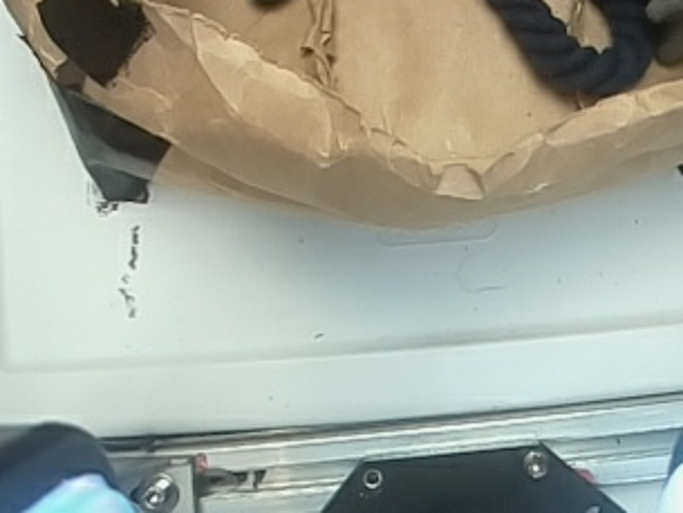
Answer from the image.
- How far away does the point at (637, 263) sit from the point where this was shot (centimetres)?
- about 28.0 centimetres
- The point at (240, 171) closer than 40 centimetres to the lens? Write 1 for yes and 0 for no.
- 1
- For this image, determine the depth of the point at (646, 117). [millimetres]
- about 166 millimetres
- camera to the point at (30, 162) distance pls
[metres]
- about 0.298 metres
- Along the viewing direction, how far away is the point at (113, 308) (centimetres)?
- about 29.3 centimetres
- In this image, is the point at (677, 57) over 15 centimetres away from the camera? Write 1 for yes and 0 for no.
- 1
